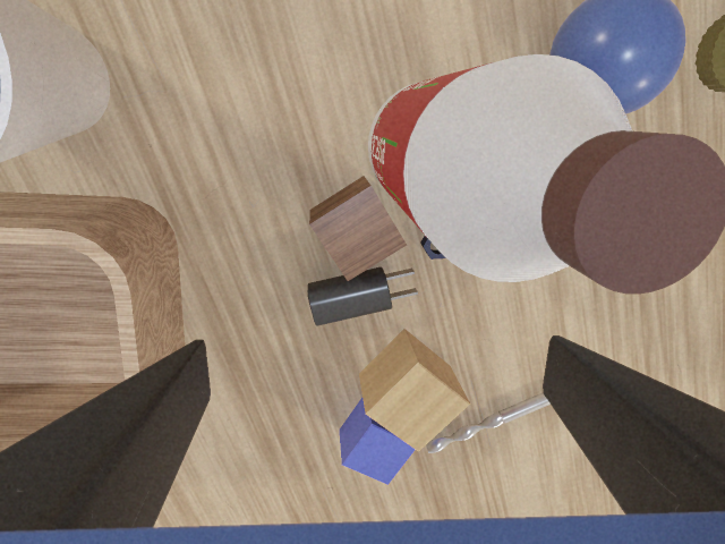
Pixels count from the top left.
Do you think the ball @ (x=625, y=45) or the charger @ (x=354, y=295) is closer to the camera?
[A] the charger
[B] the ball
[B] the ball
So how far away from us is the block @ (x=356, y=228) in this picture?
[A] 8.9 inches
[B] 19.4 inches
[A] 8.9 inches
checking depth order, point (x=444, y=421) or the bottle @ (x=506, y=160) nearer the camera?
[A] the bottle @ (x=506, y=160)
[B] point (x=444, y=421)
[A] the bottle @ (x=506, y=160)
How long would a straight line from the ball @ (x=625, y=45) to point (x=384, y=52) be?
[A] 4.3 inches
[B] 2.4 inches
[A] 4.3 inches
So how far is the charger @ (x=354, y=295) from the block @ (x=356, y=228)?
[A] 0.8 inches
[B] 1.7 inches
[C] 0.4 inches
[B] 1.7 inches
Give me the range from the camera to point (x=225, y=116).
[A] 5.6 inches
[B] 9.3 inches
[B] 9.3 inches
